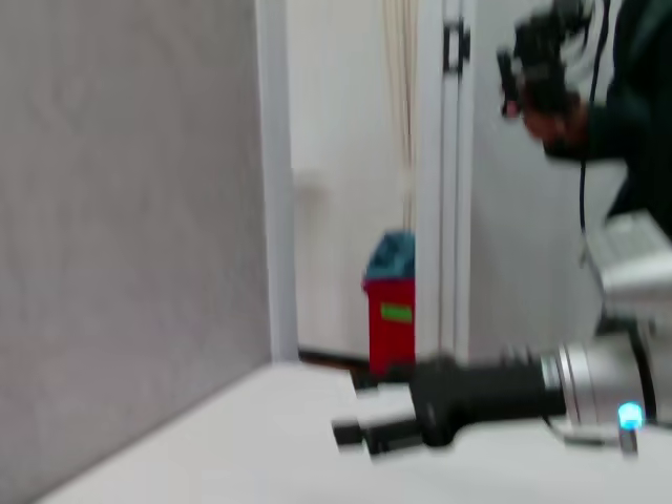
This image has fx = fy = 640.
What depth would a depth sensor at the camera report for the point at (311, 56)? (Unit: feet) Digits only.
8.3
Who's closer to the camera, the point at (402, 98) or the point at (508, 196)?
point at (508, 196)
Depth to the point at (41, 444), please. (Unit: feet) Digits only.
1.9
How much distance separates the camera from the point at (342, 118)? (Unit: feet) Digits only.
8.2
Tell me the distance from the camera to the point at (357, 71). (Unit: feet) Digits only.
7.9
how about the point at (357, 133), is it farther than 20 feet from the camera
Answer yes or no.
No.
